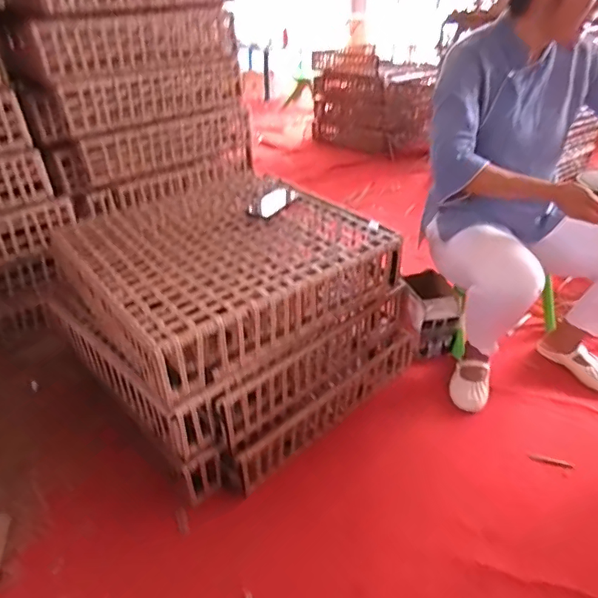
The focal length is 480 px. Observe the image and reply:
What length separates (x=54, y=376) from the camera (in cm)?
132.6

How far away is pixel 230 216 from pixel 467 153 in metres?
0.583

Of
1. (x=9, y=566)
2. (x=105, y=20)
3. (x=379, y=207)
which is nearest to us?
(x=9, y=566)

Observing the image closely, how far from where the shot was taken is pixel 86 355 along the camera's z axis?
1.141 meters

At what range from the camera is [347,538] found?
0.985 metres

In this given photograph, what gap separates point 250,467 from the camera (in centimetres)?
108.9

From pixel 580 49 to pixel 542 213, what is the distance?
39.7cm

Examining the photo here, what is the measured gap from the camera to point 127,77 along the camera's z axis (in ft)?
4.542

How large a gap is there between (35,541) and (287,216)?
0.899m

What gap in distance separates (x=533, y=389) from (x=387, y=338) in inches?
17.43

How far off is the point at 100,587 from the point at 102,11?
1409 mm

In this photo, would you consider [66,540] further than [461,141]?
No

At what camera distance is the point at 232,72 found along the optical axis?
1.604m

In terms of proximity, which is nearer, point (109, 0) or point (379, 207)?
point (109, 0)

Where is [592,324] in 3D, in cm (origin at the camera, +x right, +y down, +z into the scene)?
(78.0, 6.9, 127.6)

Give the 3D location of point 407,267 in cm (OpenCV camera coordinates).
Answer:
(46.3, -13.3, 206.0)

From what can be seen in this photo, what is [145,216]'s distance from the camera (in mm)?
1282

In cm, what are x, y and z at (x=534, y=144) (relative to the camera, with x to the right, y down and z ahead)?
(60.9, -39.8, 125.5)

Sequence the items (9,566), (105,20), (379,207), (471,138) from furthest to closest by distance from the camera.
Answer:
(379,207) > (105,20) > (471,138) > (9,566)

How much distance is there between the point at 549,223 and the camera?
1294mm

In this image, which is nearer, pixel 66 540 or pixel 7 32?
pixel 66 540

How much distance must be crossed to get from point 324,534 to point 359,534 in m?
0.074

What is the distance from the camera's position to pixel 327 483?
1.070 meters
